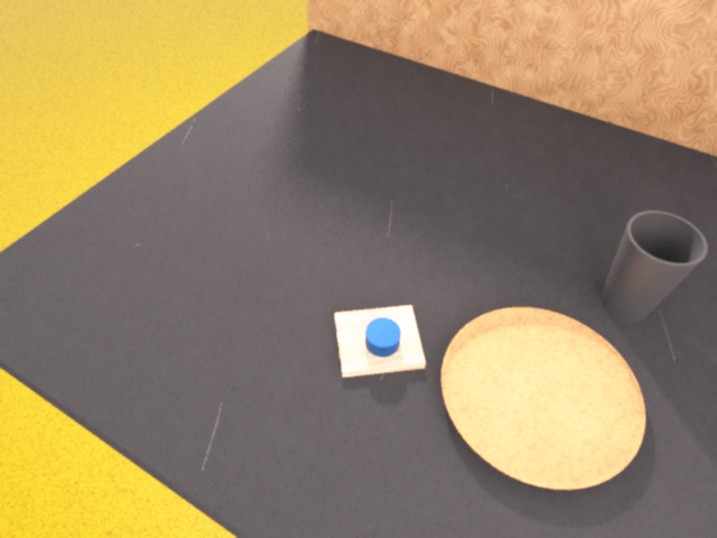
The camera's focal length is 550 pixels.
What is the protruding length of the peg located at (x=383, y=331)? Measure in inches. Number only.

0.7

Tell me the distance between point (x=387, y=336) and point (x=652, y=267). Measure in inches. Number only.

9.9

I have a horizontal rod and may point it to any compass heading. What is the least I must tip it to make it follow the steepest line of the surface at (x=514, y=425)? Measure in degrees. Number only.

0

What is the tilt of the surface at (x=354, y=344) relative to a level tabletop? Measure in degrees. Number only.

0

